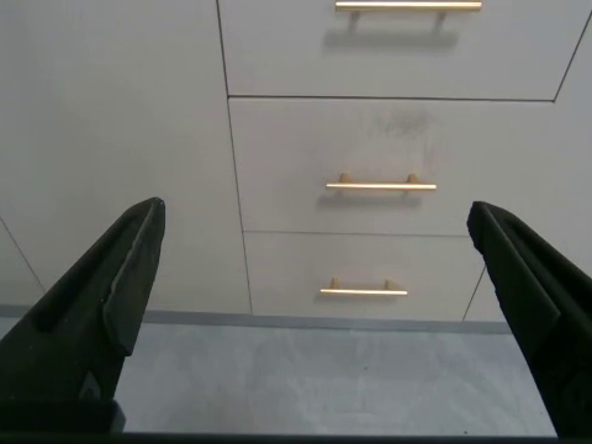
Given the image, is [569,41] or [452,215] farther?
[452,215]

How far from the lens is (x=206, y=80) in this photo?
1.584 feet

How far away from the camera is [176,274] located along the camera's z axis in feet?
2.29

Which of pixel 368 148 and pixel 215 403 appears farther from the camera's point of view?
pixel 215 403

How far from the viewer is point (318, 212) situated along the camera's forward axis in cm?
60.2

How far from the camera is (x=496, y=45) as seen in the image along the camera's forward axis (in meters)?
0.45

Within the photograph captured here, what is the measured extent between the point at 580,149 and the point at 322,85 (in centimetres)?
35.4

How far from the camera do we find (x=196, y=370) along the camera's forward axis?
790 mm

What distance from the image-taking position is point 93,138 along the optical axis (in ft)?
1.75

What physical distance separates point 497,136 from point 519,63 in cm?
9.1

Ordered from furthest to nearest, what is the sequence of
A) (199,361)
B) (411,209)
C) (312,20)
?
(199,361) → (411,209) → (312,20)

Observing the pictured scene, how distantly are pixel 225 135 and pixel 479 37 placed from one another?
12.55 inches

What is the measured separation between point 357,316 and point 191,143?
440mm

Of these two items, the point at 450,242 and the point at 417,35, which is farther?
the point at 450,242

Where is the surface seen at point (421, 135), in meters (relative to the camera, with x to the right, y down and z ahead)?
(0.160, -0.111, 0.522)

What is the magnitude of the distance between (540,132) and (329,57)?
290 millimetres

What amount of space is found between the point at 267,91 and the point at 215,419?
1.879 ft

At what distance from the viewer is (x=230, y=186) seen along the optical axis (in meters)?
0.58

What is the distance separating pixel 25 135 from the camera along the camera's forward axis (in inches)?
20.98

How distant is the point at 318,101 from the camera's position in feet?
1.63

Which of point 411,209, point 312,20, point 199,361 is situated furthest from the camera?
point 199,361

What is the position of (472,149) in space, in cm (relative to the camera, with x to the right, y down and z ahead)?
(23.2, -9.5, 53.5)

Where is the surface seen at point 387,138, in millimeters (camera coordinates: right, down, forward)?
(118, -107, 524)
